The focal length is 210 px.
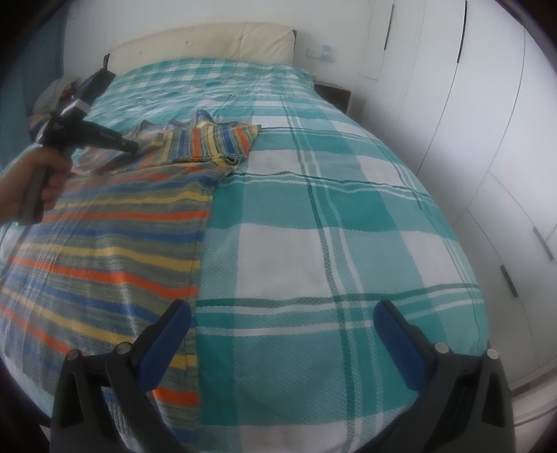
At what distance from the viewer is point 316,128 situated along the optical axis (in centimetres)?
39.1

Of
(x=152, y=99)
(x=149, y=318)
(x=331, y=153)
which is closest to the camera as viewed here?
(x=149, y=318)

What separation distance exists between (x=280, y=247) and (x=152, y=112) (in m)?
0.59

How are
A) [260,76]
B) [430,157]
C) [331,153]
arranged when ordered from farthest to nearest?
[260,76] > [430,157] > [331,153]

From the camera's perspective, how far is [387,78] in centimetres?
107.3

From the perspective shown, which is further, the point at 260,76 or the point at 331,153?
the point at 260,76

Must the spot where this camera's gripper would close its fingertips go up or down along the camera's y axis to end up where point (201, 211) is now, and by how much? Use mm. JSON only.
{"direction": "up", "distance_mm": 64}

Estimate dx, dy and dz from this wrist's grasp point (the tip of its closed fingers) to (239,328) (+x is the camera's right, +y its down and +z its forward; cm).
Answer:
(-3.0, 2.5, 0.8)

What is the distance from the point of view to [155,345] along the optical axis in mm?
67

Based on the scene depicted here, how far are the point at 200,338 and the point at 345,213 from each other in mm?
185

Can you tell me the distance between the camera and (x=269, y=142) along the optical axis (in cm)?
33.1

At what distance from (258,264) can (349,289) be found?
76 millimetres

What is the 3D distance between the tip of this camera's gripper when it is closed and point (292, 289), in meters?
0.03

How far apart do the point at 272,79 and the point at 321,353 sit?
131.8cm

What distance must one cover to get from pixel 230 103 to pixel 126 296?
56.1 centimetres

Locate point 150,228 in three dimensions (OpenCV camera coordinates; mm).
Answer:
(-127, -11, 179)

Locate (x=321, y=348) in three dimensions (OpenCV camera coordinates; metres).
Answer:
(0.027, 0.074, 0.131)

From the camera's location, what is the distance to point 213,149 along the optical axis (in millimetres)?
302

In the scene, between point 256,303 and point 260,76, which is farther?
point 260,76

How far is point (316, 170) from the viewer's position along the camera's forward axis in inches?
10.98

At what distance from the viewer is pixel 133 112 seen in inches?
20.47

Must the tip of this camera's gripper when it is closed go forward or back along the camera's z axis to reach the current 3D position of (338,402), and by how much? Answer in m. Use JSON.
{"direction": "back", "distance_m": 0.022}

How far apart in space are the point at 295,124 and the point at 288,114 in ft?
0.23

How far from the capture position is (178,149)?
29.3 cm

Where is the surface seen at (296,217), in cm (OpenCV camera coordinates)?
(1.5, -2.2, 21.4)

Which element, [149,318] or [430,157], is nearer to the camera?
[149,318]

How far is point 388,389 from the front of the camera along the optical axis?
0.11 metres
